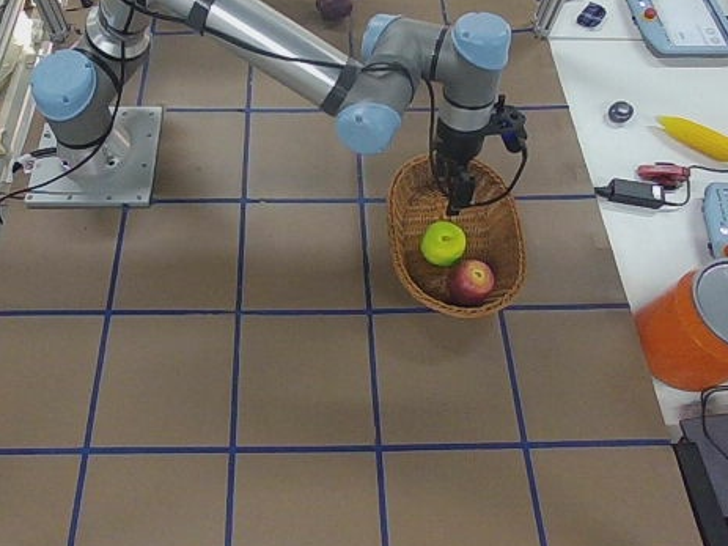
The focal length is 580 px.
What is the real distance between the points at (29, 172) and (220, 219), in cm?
42.4
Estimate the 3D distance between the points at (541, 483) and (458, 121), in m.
0.583
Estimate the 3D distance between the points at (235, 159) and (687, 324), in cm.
87.5
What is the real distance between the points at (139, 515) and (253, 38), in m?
0.731
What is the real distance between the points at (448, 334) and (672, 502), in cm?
41.4
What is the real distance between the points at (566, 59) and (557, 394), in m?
0.902
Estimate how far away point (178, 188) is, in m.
1.203
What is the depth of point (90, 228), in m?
1.153
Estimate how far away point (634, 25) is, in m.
1.512
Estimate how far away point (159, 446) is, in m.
0.951
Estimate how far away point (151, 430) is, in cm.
96.2
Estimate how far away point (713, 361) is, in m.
0.932
